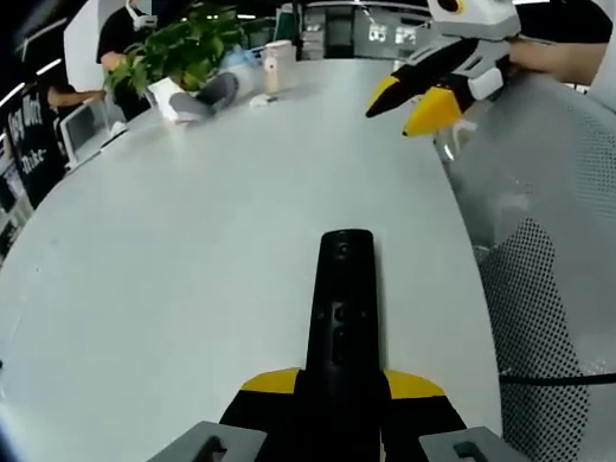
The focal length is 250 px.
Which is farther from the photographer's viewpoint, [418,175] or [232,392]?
[418,175]

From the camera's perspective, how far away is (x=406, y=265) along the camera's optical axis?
6.64 inches

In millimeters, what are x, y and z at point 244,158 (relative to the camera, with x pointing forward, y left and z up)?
(317, 86, 96)

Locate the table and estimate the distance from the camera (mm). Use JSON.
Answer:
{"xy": [190, 271], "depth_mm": 189}

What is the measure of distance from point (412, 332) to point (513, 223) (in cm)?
14.0

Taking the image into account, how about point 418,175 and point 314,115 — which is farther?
point 314,115

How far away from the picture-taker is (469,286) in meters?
0.147

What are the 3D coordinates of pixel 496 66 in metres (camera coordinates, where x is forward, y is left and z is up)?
(0.122, -0.138, 0.134)

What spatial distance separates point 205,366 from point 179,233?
0.137 m

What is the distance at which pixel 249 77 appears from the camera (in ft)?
1.838

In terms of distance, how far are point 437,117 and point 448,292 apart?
0.417ft

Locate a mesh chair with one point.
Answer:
(592, 296)

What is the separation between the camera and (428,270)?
0.535ft

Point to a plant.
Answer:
(179,52)

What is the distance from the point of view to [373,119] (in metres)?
0.385

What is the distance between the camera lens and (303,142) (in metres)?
0.332

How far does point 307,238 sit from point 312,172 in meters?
0.100

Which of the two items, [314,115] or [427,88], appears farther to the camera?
[314,115]

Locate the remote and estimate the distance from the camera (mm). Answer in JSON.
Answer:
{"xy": [342, 344], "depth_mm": 112}

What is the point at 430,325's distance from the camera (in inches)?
5.27

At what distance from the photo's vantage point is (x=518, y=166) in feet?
0.536
